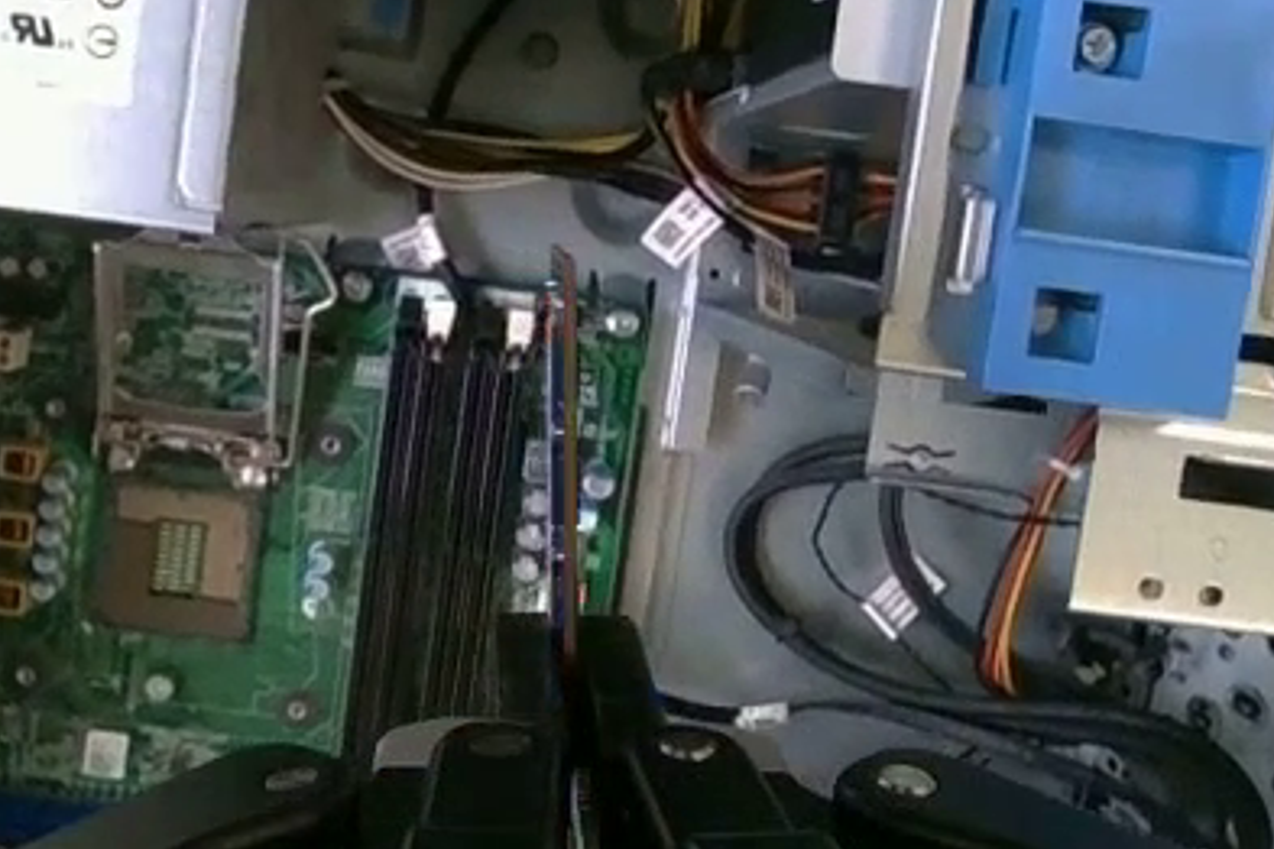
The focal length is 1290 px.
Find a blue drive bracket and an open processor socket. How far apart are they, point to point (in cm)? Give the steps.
Blue drive bracket: pixel (1123, 134), depth ≈ 19.5 cm
Open processor socket: pixel (183, 555), depth ≈ 34.9 cm
Gap in the image plane ≈ 20.2 cm
Depth gap = 34.9 - 19.5 = 15.4 cm
Straight-line distance = √(gap in the image plane² + depth gap²) = √(20.2² + 15.4²) = 25.4 cm
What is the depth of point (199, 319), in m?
0.345
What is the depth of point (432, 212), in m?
0.345
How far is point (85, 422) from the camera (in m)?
0.347
